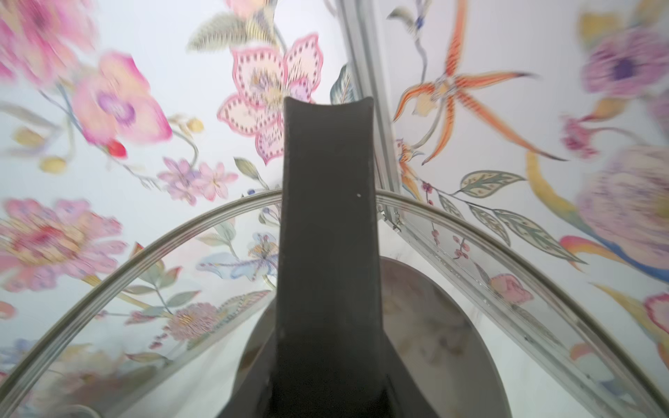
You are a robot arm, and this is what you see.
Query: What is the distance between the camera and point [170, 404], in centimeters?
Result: That's 40.4 centimeters.
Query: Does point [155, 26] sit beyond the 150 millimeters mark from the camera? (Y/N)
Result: Y.
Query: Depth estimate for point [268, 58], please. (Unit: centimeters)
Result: It's about 31.1 centimeters away.
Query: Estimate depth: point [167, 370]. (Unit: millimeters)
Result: That's 464 millimeters.
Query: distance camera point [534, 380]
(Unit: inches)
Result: Its depth is about 11.1 inches.
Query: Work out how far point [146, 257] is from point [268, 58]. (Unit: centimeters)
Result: I get 27.0 centimeters.
